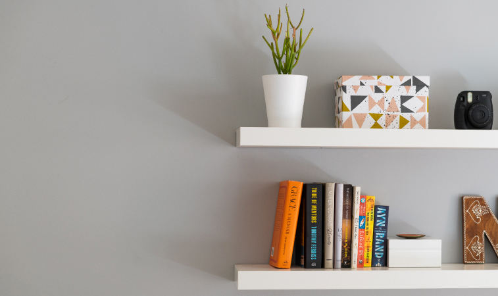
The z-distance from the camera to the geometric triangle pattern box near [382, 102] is 1.96 m.
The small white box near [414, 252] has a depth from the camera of 1.96 m.
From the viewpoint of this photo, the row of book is 1.91 m away.
